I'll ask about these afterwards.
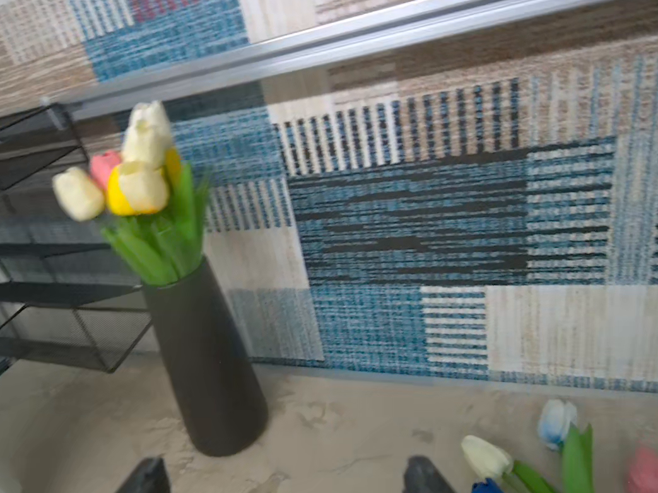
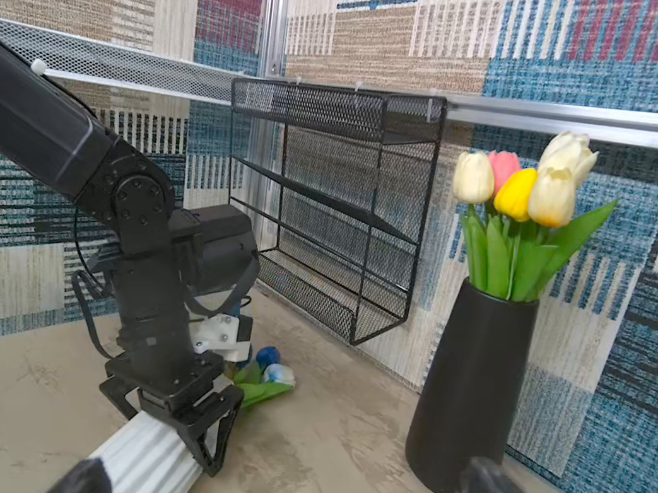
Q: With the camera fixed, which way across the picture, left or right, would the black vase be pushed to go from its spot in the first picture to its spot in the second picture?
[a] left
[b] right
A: b
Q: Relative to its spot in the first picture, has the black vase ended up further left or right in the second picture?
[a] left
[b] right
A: b
